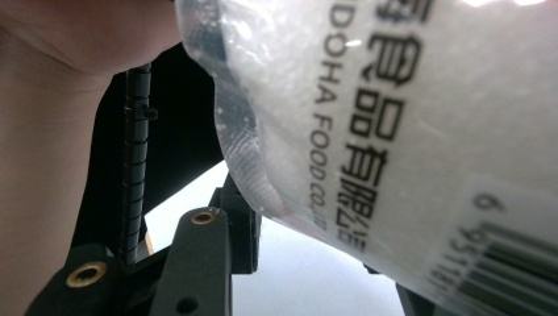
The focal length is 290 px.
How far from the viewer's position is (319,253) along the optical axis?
257 mm

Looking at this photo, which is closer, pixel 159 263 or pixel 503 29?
pixel 503 29

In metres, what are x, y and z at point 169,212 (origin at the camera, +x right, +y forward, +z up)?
(-0.147, 0.383, -0.074)

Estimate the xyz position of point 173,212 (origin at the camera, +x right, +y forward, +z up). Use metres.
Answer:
(-0.140, 0.380, -0.073)

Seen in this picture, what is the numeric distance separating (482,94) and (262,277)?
257 millimetres

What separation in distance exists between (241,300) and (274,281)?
0.034 m

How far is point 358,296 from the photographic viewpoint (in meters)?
0.217

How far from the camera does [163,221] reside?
0.374 metres

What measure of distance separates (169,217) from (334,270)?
236 millimetres

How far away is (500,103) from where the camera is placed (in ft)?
0.120

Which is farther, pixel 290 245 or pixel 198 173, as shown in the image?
pixel 198 173

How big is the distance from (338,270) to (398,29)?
0.754ft

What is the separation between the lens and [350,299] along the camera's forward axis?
218 mm

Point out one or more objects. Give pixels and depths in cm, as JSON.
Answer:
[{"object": "bag", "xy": [396, 119], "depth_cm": 4.3}]

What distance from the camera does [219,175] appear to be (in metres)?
0.400

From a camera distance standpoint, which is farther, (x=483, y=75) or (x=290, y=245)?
(x=290, y=245)

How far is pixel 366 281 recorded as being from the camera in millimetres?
223

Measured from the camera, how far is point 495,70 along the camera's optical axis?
36mm
